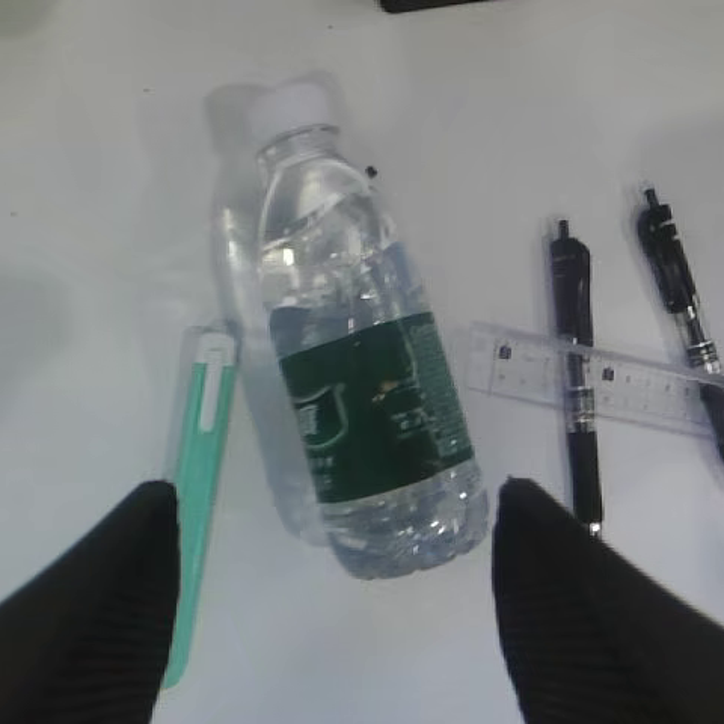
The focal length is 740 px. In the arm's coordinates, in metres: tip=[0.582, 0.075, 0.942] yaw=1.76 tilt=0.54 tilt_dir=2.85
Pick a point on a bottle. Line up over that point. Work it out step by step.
Bottle: pixel (403, 498)
Spot straight below the gripper: (214, 475)
Error right in the picture: about 0.058 m
Error up in the picture: about -0.005 m
Picture right, in the arm's axes = (cos(yaw), sin(yaw)) = (cos(1.76), sin(1.76)) = (-0.188, 0.982)
Picture up, in the arm's axes = (-sin(yaw), cos(yaw)) = (-0.982, -0.188)
Move = error right * picture right + error up * picture up = 0.058 * (-0.188, 0.982) + (-0.005) * (-0.982, -0.188) = (-0.006, 0.058) m
New position = tip + move = (0.582, 0.075) + (-0.006, 0.058) = (0.576, 0.133) m
Distance to move = sqrt((-0.006)^2 + 0.058^2) = 0.058 m
Already lined up (within 0.02 m)? 0.058 >= 0.02, so no
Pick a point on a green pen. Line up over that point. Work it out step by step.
Green pen: pixel (214, 361)
Spot straight below the gripper: (214, 475)
Error right in the picture: about -0.001 m
Error up in the picture: about 0.042 m
Picture right, in the arm's axes = (cos(yaw), sin(yaw)) = (cos(1.76), sin(1.76)) = (-0.188, 0.982)
Picture up, in the arm's axes = (-sin(yaw), cos(yaw)) = (-0.982, -0.188)
Move = error right * picture right + error up * picture up = -0.001 * (-0.188, 0.982) + 0.042 * (-0.982, -0.188) = (-0.041, -0.009) m
New position = tip + move = (0.582, 0.075) + (-0.041, -0.009) = (0.541, 0.066) m
Distance to move = sqrt((-0.041)^2 + (-0.009)^2) = 0.042 m
Already lined up (within 0.02 m)? 0.042 >= 0.02, so no
